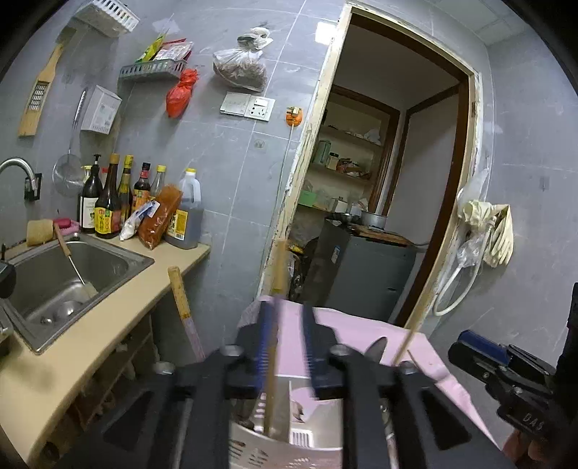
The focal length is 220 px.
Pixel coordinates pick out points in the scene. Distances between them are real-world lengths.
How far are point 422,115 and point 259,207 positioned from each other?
65.24 inches

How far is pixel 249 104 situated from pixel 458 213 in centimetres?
90.6

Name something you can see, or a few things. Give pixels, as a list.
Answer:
- long wooden chopstick (275,325)

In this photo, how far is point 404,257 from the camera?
1188mm

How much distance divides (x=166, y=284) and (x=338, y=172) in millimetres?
1837

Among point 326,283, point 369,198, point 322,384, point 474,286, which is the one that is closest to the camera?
point 322,384

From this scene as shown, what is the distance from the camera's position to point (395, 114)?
5.446 feet

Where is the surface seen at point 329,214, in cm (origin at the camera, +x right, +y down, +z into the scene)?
(39.8, -33.9, 198.9)

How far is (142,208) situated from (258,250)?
0.420m

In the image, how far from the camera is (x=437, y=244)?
844mm

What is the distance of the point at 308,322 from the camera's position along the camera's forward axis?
3.91 inches

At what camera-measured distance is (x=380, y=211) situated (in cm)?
188.0

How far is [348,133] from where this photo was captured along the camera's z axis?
1.786 metres

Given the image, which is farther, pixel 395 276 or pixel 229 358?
pixel 395 276

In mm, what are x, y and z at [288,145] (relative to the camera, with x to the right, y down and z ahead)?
(10, -345, 668)

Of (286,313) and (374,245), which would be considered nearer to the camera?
(286,313)

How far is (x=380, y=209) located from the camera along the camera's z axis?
1.891 meters

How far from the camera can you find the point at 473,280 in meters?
0.658
